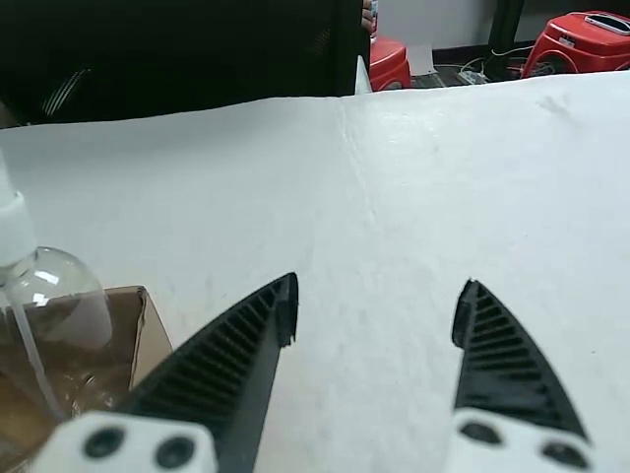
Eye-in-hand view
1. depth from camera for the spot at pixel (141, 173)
approximately 0.373 meters
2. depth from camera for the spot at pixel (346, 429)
approximately 0.208 meters
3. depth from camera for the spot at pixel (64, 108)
approximately 0.504 meters
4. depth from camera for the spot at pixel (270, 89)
approximately 0.515 meters
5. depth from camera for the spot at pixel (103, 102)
approximately 0.504 meters
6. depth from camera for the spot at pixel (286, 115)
approximately 0.447 meters
